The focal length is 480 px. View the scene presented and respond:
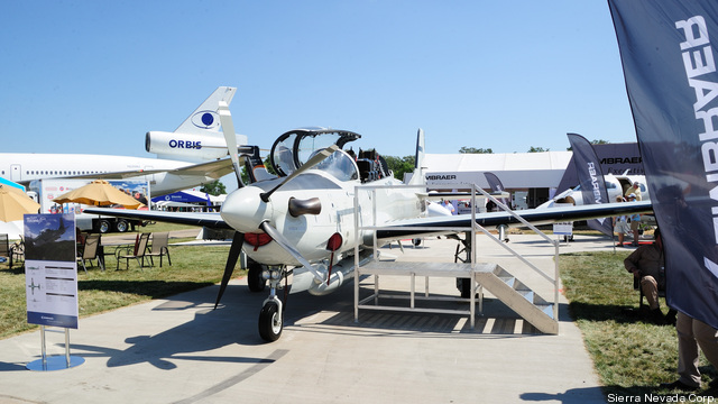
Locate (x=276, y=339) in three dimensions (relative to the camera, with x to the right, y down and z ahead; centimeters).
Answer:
(-112, 186, 652)

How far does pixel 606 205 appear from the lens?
27.3 feet

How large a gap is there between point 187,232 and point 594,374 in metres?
29.1

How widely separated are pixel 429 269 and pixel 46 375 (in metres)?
4.93

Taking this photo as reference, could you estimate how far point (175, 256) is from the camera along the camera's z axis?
17.1 meters

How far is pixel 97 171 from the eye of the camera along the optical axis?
96.1 feet

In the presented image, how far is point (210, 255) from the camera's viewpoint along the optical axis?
57.2 ft

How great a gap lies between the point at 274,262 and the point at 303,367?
5.13ft

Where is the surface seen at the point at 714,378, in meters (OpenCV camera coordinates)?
(3.33, 1.66, 4.52)

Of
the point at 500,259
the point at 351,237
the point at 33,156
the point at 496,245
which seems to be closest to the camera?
the point at 351,237

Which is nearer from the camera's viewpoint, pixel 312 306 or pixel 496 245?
pixel 312 306

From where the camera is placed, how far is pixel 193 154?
30.3 meters

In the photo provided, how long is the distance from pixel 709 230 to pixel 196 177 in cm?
2865

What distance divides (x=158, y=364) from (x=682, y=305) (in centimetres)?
531

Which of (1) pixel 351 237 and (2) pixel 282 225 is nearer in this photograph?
(2) pixel 282 225

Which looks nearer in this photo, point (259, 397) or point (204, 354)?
point (259, 397)

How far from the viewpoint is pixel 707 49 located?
3617mm

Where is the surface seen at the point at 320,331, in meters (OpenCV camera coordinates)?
(-0.57, 1.90, 7.06)

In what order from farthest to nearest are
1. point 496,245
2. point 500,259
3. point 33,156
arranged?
1. point 33,156
2. point 496,245
3. point 500,259

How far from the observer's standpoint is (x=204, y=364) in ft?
18.4

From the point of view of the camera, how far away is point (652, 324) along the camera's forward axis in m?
6.96

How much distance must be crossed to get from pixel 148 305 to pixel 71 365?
3.50m

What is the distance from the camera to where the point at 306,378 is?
5.07m
